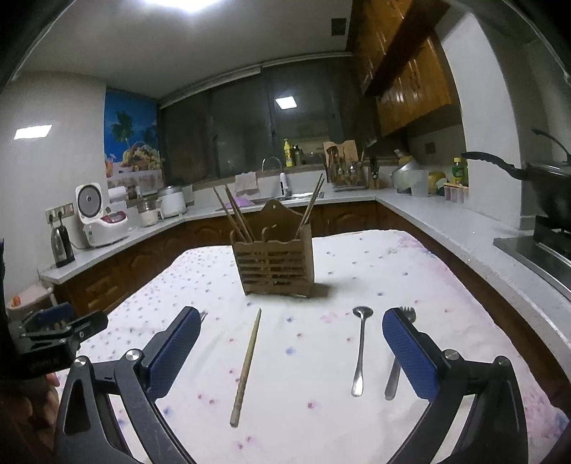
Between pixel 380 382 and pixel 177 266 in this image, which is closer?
pixel 380 382

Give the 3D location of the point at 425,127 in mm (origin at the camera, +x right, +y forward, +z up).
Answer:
(924, 1131, 800)

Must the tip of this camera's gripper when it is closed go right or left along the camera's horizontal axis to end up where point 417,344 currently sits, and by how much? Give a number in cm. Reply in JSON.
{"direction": "right", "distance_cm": 5.0}

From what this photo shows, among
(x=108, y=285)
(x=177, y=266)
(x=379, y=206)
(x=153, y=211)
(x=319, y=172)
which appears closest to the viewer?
(x=177, y=266)

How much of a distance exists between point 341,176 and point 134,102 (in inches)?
91.54

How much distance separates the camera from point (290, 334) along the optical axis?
31.8cm

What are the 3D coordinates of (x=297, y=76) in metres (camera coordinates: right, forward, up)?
(0.071, 1.749, 1.713)

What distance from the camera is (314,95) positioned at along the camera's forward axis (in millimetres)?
1794

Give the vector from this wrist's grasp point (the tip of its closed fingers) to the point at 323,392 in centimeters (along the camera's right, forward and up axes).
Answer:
(3.7, 7.9, -13.2)

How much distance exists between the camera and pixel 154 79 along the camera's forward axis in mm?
1427

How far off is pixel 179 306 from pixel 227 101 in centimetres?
230.7

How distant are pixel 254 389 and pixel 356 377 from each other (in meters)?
0.123

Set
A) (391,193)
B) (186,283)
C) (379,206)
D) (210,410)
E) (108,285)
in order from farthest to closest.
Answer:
1. (391,193)
2. (379,206)
3. (108,285)
4. (186,283)
5. (210,410)

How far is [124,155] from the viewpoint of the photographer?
5.152 ft

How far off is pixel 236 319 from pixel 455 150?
1484 millimetres

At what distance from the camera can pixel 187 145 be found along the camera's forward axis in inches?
83.78

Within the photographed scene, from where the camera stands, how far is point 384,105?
4.775ft

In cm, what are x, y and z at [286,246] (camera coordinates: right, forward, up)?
(-0.6, 39.4, -0.2)

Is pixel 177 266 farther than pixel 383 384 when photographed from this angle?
Yes

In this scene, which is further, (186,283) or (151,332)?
(186,283)

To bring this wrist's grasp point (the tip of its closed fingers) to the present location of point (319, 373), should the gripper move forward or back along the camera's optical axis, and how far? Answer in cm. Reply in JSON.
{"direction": "forward", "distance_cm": 10.8}

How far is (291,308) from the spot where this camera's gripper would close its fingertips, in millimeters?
267

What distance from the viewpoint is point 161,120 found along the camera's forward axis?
201.7 cm

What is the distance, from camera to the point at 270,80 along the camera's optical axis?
1.805 metres

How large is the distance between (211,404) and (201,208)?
208.9cm

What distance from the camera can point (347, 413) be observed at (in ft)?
0.571

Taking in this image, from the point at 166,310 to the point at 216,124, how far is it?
2.244 metres
